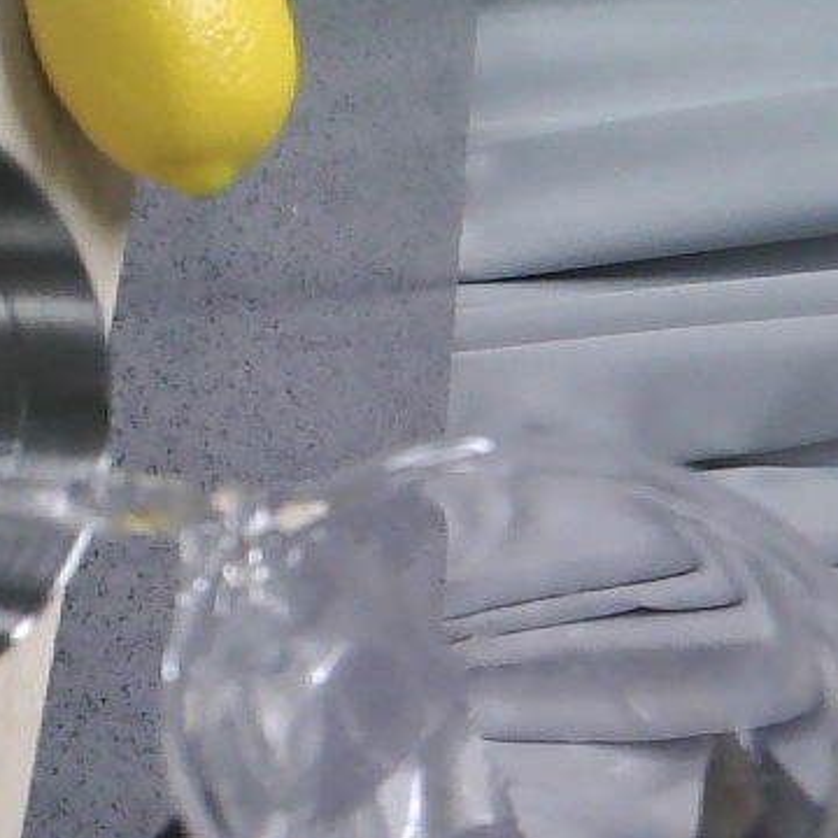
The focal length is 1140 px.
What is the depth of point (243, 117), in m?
0.299
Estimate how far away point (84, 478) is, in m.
0.129
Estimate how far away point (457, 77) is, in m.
0.683
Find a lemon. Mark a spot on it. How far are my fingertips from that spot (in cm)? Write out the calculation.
Where the fingertips would meet: pixel (518, 824), depth ≈ 11.7 cm
Lemon: pixel (180, 73), depth ≈ 28.5 cm
Ahead = object depth - fingertip depth = 28.5 - 11.7 = 16.8 cm
Right of the fingertips ≈ -8.3 cm
Down from the fingertips ≈ -14.1 cm
Distance = sqrt(ahead^2 + right^2 + down^2) = sqrt(16.8^2 + (-8.3)^2 + (-14.1)^2) = 23.5 cm
